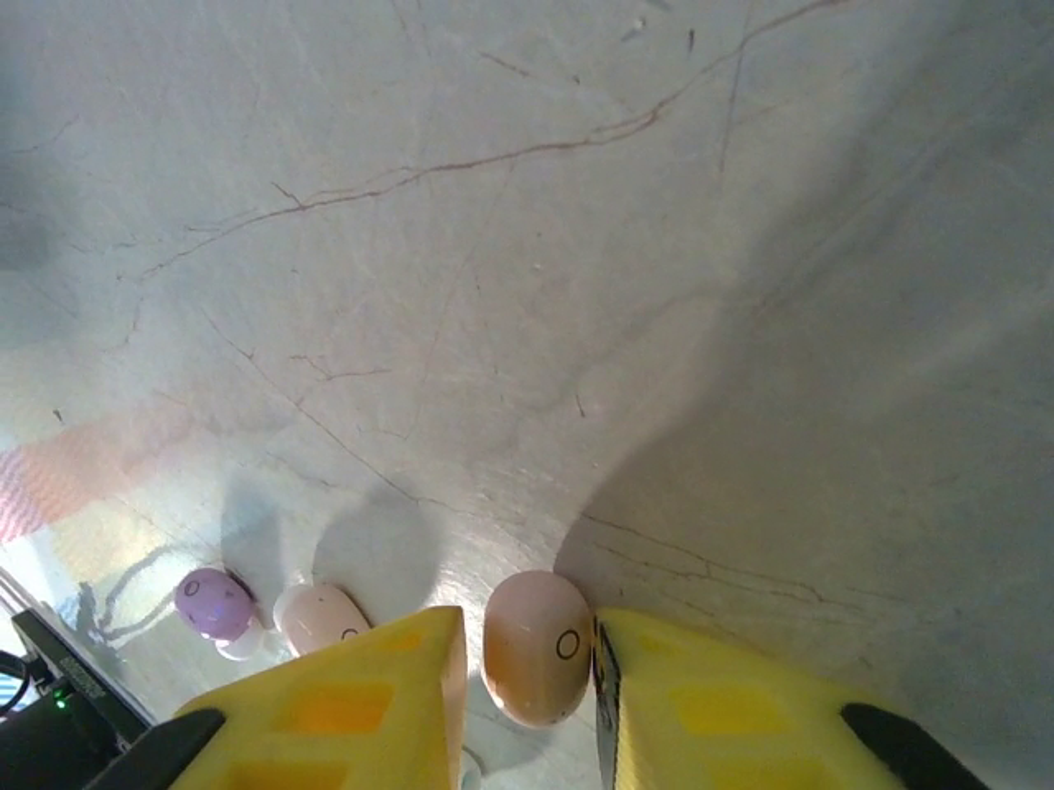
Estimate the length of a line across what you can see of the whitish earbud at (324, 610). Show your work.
Physical size ≈ 1.7 cm
Edges: (277, 628), (353, 600)
Apparent size = √((353 - 277)² + (628 - 600)²) = 81 px
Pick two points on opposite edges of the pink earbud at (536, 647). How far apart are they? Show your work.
Physical size ≈ 2.2 cm
Edges: (531, 726), (542, 570)
Apparent size = √((542 - 531)² + (726 - 570)²) = 156 px
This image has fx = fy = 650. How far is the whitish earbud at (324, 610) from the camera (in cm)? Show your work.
Depth = focal length × physical size / apparent size = 650 × 1.7 / 81 = 13.6 cm
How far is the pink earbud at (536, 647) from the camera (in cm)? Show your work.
Depth = focal length × physical size / apparent size = 650 × 2.2 / 156 = 9.2 cm
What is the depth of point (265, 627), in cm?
17.7
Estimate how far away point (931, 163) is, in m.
0.052
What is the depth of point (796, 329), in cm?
6.3
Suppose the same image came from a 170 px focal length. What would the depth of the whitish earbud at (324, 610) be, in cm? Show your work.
Depth = focal length × physical size / apparent size = 170 × 1.7 / 81 = 3.6 cm
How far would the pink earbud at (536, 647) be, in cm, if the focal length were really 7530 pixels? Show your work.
Depth = focal length × physical size / apparent size = 7530 × 2.2 / 156 = 106.2 cm
